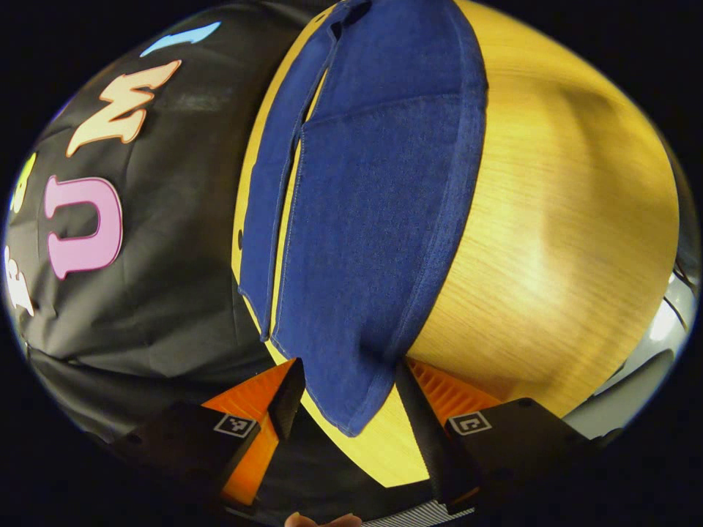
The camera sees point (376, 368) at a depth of 15.4 cm.
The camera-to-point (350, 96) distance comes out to 16.3 cm.
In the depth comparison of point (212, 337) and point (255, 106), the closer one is point (255, 106).
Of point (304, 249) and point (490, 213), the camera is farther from point (304, 249).
